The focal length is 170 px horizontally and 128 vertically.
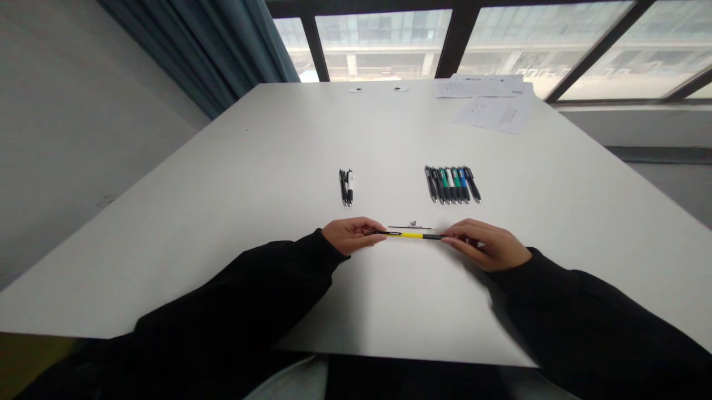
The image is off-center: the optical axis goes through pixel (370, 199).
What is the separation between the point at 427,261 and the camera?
0.970 feet

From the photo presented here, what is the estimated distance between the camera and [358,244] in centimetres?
26.6

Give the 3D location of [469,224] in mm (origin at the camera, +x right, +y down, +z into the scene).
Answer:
(149, 50, 263)

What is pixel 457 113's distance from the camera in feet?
2.04

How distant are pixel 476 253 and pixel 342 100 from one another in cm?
83.6

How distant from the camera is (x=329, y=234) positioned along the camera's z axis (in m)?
0.26

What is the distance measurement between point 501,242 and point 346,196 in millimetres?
285

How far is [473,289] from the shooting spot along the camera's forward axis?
267 mm

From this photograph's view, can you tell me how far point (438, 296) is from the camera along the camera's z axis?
0.27 meters

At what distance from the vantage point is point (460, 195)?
377 mm

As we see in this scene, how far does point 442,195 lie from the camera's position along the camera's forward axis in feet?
1.24

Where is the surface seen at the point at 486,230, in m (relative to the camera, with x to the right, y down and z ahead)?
(0.164, 0.058, 0.246)

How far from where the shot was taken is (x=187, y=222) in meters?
0.34

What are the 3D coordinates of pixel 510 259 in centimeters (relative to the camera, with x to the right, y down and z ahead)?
(18.4, 10.4, 22.8)

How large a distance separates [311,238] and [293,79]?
1.28m
